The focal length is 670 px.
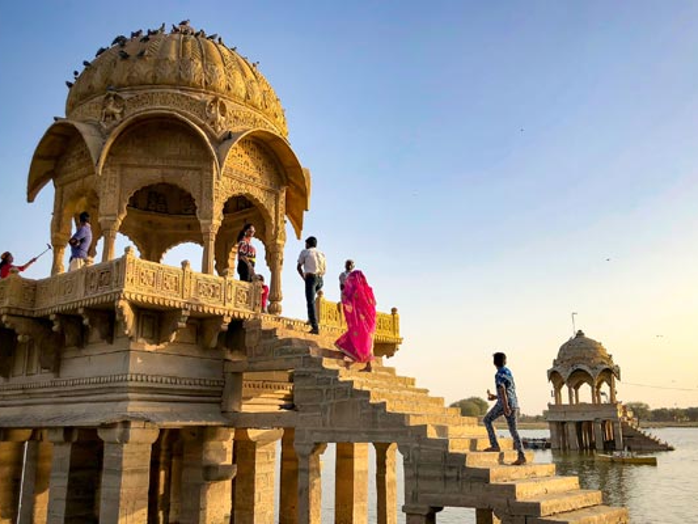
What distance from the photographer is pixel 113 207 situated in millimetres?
13038

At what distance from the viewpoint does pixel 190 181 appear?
43.8 feet

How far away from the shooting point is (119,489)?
34.5ft

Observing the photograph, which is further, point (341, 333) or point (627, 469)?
point (627, 469)

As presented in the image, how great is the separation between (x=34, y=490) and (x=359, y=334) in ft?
24.3

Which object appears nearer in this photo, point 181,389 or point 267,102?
point 181,389

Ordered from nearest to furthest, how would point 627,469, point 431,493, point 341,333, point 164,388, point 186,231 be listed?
point 431,493
point 164,388
point 341,333
point 186,231
point 627,469

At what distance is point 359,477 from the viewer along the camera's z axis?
1391 centimetres

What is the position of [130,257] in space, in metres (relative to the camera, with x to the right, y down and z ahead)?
(-3.42, -0.07, 10.57)

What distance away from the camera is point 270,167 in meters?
14.8

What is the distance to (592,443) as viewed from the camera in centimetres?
5281

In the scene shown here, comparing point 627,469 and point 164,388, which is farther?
point 627,469

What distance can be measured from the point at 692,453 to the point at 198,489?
2472 inches

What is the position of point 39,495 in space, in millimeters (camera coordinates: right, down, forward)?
(-6162, 4661, 13483)

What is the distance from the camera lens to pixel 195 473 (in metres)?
12.2

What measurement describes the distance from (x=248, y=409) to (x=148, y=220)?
279 inches

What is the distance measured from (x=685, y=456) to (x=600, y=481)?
2776cm

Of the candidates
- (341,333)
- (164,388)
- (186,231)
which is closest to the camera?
(164,388)

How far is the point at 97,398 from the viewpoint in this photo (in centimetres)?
1161

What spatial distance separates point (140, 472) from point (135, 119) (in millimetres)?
6598

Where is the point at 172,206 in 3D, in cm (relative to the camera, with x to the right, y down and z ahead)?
(-477, -150, 1823)

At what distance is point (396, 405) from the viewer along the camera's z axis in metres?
10.5

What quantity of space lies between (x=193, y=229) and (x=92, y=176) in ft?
15.8
